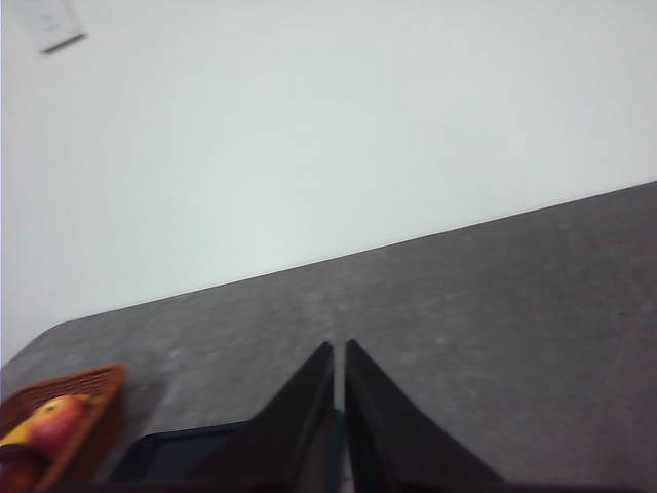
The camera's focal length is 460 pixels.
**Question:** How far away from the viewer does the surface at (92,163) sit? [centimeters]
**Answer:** 82.8

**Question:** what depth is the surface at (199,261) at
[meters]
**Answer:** 0.878

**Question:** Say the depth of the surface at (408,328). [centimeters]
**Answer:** 57.5

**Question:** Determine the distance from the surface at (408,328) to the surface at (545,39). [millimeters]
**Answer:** 440

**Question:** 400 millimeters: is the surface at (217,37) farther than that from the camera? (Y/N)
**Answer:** Y

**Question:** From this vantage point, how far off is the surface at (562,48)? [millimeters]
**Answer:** 641

